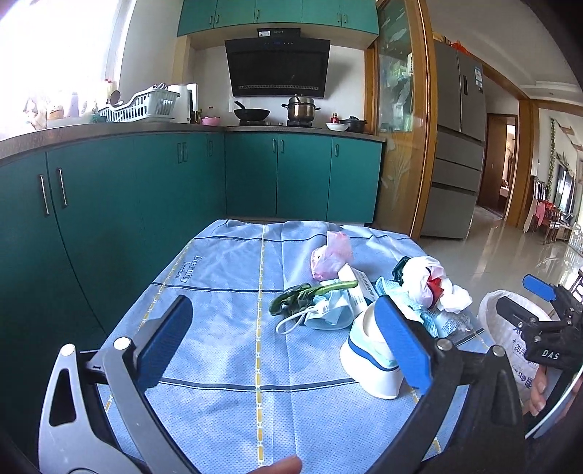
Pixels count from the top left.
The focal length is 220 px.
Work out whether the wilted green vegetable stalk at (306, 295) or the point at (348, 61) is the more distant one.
That's the point at (348, 61).
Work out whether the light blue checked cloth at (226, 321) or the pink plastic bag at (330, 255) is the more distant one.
That's the pink plastic bag.
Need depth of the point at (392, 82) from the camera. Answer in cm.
132 cm or so.
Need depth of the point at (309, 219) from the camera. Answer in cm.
I'd say 187 cm.
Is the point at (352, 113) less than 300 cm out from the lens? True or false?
True
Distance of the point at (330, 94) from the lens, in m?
Maybe 1.87 m.
